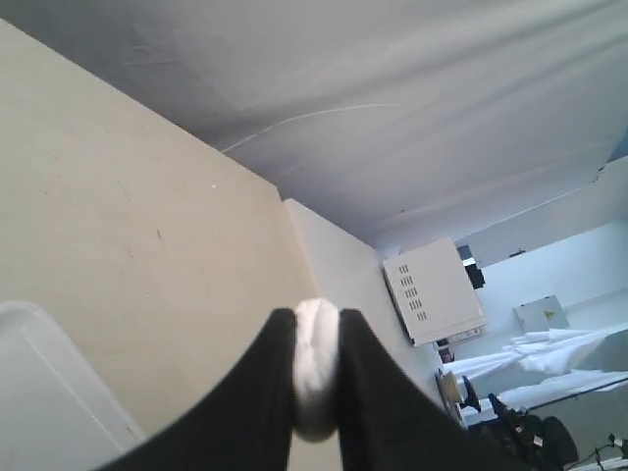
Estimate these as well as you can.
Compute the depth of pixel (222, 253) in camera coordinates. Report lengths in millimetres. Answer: 620 millimetres
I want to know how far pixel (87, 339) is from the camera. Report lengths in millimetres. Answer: 357 millimetres
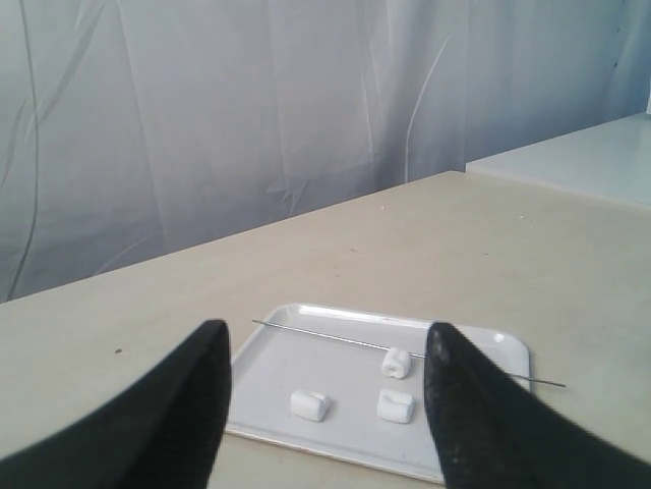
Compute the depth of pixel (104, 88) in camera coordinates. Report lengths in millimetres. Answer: 732 millimetres
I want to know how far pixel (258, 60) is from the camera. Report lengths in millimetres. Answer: 864 millimetres
